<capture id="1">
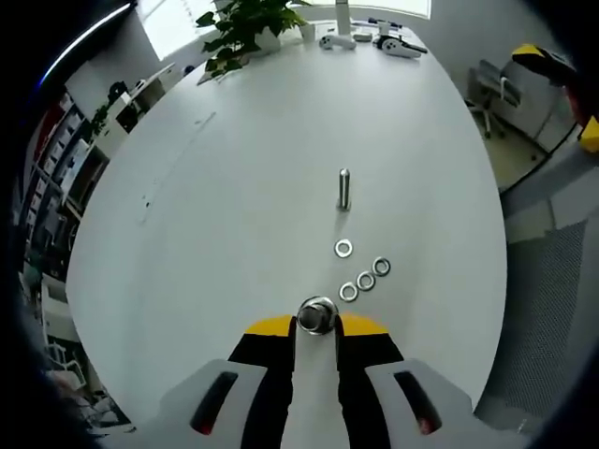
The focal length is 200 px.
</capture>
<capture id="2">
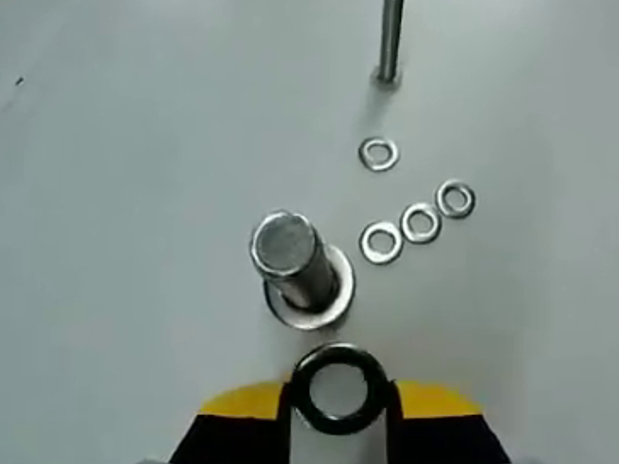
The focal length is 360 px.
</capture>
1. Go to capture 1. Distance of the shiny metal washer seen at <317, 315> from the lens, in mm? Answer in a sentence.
The estimated depth of the shiny metal washer seen at <317, 315> from the camera is 119mm.
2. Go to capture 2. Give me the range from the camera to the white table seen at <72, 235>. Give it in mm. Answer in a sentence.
The white table seen at <72, 235> is at a depth of 179mm.
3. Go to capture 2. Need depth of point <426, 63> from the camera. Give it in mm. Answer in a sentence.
Point <426, 63> sits 189mm from the camera.
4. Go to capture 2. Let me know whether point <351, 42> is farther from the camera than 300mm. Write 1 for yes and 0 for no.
0
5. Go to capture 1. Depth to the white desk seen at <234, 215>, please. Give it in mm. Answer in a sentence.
Relative to the camera, the white desk seen at <234, 215> sits at a depth of 235mm.
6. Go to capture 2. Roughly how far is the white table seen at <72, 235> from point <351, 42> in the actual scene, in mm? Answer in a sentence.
The distance of the white table seen at <72, 235> from point <351, 42> is about 205mm.
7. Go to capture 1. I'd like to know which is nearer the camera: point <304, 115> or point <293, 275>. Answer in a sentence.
Comparing point <304, 115> and point <293, 275>, the smaller distance from the camera belongs to point <293, 275>.
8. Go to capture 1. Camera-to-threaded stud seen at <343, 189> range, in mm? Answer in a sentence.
Seen from the camera, the threaded stud seen at <343, 189> lies at a depth of 184mm.
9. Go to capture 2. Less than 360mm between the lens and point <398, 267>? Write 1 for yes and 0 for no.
1
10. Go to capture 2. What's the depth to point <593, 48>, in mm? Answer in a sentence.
From the look of it, point <593, 48> is 185mm from the camera.
